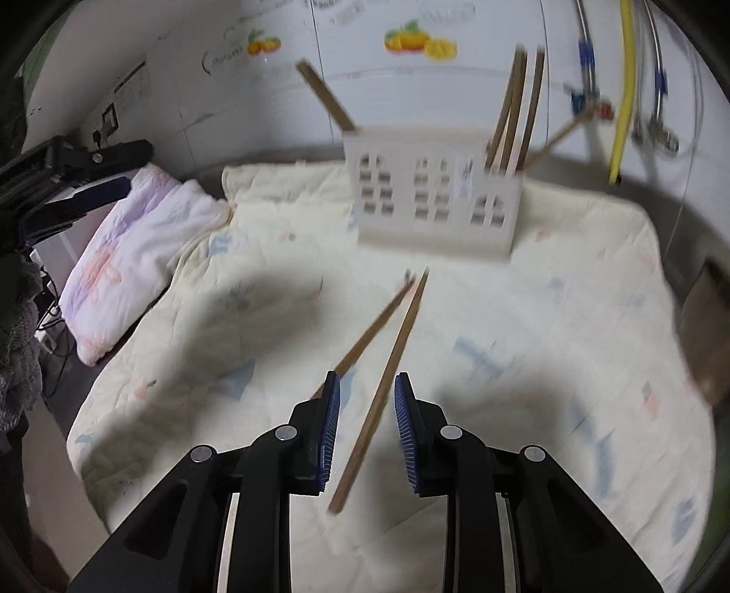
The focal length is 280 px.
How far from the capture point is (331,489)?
0.501 ft

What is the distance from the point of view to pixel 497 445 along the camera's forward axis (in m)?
0.158

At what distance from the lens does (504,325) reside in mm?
231

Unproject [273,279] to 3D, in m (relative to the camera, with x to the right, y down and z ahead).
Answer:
(-0.108, -0.037, 0.322)

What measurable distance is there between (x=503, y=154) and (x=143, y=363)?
0.439 m

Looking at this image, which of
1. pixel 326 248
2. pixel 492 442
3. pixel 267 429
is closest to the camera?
pixel 492 442

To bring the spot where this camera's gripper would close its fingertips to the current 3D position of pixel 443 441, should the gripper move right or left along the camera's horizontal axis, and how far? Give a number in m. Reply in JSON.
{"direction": "right", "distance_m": 0.022}

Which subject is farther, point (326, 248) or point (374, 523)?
point (326, 248)

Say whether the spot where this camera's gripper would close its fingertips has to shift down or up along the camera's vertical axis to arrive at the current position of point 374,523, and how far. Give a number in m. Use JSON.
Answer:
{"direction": "down", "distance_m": 0.092}

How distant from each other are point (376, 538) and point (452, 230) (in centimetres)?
29.2

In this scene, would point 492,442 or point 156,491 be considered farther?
point 492,442

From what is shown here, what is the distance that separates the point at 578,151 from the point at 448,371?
393 millimetres

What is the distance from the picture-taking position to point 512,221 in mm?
265

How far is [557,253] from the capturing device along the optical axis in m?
0.301

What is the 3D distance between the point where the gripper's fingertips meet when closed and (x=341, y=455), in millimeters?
74

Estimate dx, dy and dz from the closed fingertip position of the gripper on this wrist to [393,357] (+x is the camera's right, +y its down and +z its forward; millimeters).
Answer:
(22, 1, 91)

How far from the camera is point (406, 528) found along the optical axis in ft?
0.423

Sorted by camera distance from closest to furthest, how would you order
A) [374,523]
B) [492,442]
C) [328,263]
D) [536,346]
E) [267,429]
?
[374,523], [492,442], [267,429], [536,346], [328,263]

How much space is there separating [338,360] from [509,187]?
0.236m

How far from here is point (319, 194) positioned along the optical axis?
16.25 inches

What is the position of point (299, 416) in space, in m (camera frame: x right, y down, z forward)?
(-0.022, 0.036, 0.089)

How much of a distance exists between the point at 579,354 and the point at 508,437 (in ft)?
0.359

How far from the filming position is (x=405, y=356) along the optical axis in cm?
22.3

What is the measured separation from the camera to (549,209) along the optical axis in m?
0.324

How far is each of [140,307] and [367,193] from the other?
34.7 centimetres

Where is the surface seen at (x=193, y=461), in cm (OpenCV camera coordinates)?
(-4.9, 4.3, 6.1)

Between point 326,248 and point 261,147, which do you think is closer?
point 326,248
